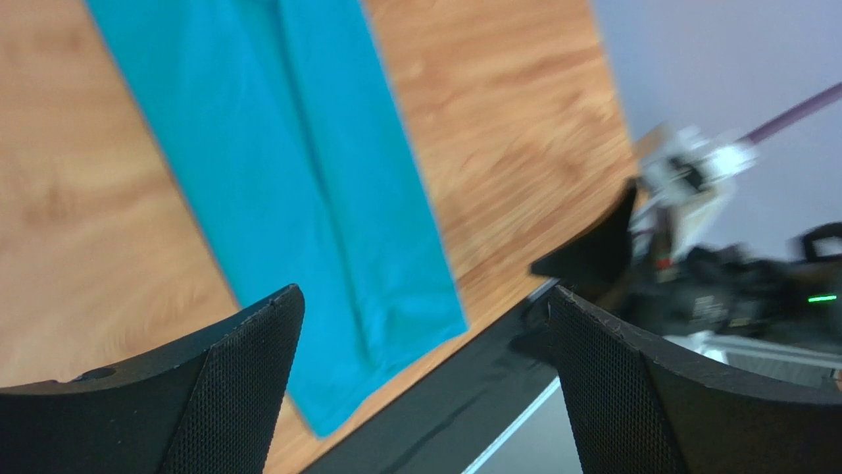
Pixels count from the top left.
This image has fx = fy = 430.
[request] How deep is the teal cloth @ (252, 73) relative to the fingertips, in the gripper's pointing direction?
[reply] 25.9 centimeters
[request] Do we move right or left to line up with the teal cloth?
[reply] left
